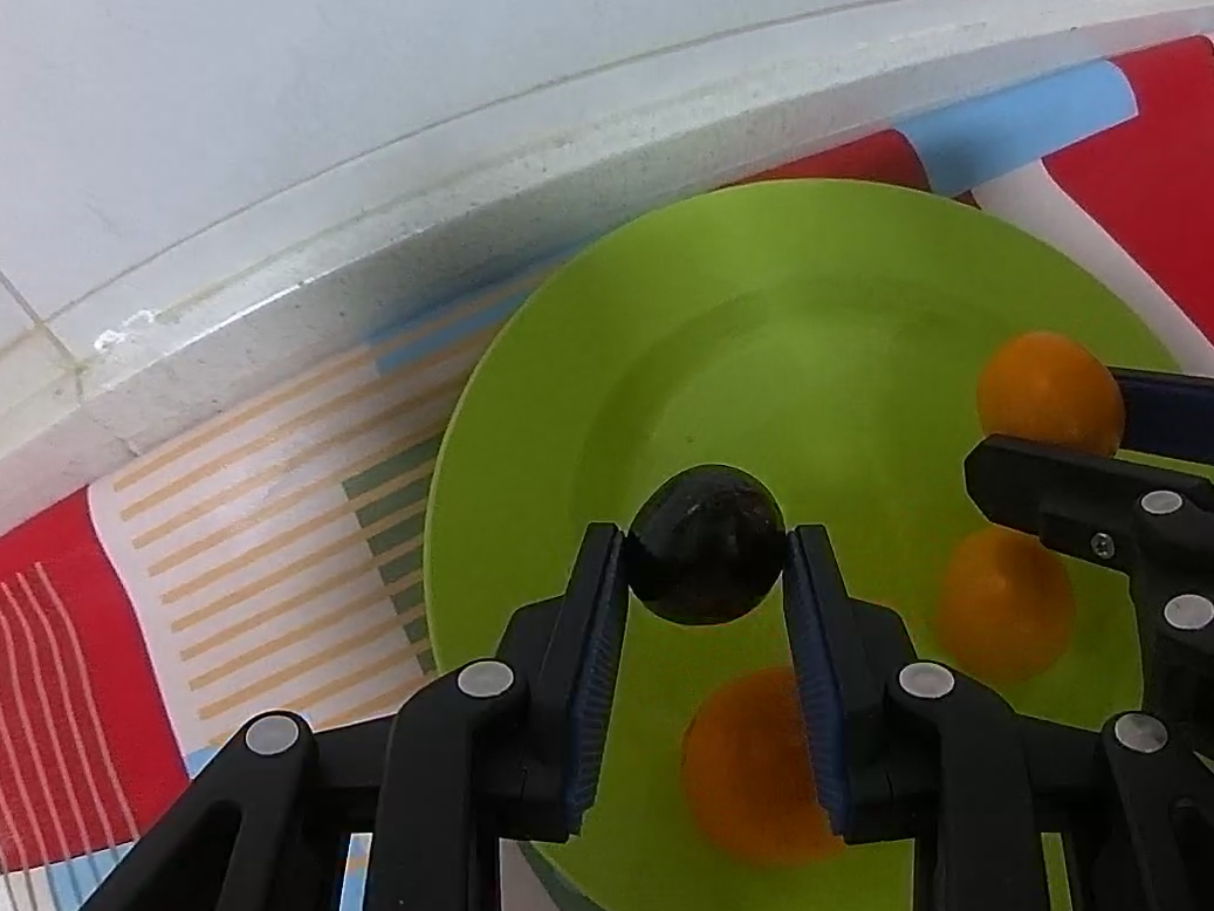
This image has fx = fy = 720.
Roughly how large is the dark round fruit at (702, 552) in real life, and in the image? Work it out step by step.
Physical size ≈ 2.8 cm
Opposite edges: (647, 608), (767, 487)
Size in the image = sqrt((767 - 647)^2 + (608 - 487)^2) = 170 px
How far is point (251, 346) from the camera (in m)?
0.16
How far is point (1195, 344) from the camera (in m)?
0.22
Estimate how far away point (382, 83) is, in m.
0.15
